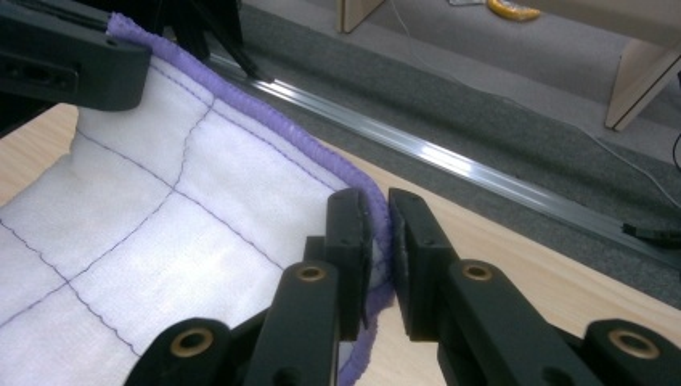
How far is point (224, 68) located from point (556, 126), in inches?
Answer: About 52.0 inches.
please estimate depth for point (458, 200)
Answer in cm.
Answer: About 111.8 centimeters.
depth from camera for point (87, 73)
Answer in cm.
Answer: About 10.3 centimeters.
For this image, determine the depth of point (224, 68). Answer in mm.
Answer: About 1436 millimeters.
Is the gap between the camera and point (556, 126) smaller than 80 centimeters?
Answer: No.
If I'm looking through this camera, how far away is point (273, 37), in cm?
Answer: About 157.8 centimeters.
